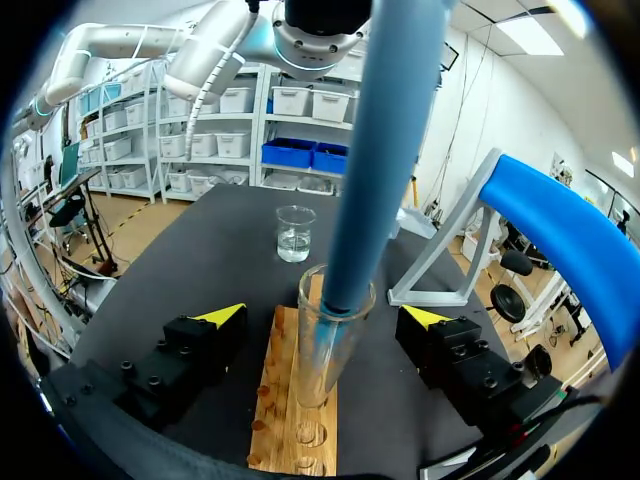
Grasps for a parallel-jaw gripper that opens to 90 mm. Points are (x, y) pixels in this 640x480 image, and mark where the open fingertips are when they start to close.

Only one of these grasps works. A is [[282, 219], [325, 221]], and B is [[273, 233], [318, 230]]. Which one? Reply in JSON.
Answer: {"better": "B", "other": "slips"}

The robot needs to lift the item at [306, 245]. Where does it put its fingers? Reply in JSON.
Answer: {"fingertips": [[270, 227], [319, 231]]}

